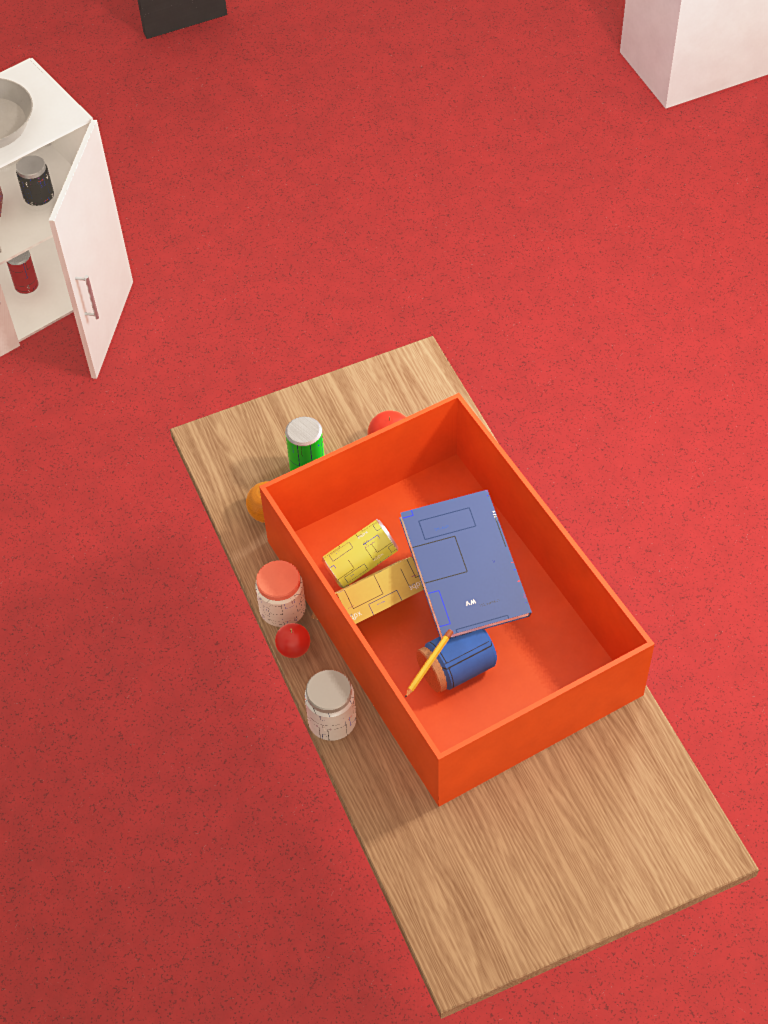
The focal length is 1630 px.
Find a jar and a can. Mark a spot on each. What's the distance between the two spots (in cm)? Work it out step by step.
Jar: pixel (280, 593), depth ≈ 275.0 cm
Can: pixel (360, 553), depth ≈ 278.9 cm
Gap across the image ≈ 15.0 cm
Depth gap = 278.9 - 275.0 = 3.9 cm
Straight-line distance = √(gap across the image² + depth gap²) = √(15.0² + 3.9²) = 15.5 cm
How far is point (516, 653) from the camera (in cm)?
278.1
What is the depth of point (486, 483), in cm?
295.1
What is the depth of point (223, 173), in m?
4.706
